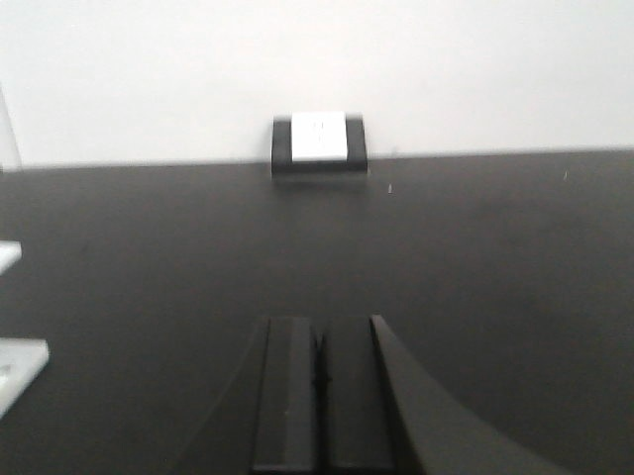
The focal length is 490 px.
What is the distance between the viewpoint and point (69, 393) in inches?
13.03

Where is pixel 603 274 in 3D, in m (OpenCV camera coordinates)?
(0.253, 0.048, 0.437)

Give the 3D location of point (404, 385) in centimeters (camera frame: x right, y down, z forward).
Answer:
(1.5, 2.9, 8.6)

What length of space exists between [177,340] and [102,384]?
0.059 metres

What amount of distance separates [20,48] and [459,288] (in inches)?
28.51

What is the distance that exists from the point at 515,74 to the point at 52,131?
74.3cm

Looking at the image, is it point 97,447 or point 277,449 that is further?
point 97,447

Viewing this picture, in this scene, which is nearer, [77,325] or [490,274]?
[77,325]

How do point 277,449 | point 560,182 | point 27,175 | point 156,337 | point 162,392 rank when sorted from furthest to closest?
point 27,175 > point 560,182 > point 156,337 > point 162,392 > point 277,449

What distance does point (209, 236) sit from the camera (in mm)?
536

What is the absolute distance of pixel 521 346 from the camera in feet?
1.170

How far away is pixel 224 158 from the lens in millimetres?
819

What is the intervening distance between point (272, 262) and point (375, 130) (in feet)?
1.342

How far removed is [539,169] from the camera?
651mm

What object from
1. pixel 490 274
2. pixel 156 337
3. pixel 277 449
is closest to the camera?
pixel 277 449

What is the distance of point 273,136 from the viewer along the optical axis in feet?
2.410

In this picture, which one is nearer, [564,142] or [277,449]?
[277,449]

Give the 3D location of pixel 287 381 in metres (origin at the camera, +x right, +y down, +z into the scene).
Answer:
(-0.005, 0.029, 0.089)

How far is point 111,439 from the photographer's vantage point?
295 millimetres

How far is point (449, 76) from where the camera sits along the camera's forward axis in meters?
0.772

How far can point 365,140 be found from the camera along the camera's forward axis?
0.735 m

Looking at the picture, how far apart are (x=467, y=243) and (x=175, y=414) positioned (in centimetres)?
31.8

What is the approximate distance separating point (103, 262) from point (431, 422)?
477 mm
